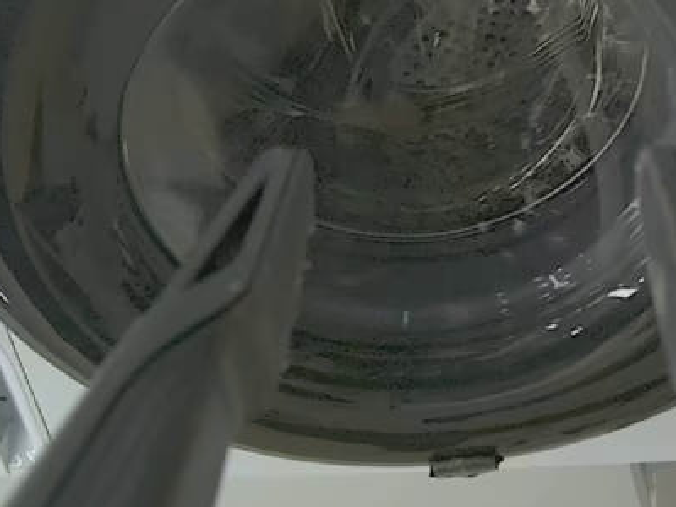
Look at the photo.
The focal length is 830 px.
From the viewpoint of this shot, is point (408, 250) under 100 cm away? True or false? true
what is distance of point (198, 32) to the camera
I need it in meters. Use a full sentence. The estimated depth of point (198, 32) from the camera is 0.392 m.
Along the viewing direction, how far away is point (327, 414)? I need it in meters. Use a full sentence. The distance from the camera to point (327, 414) is 0.554 m.
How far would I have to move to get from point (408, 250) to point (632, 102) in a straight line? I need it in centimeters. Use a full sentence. A straight line from point (408, 250) to point (632, 102) would be 17.7 cm long.
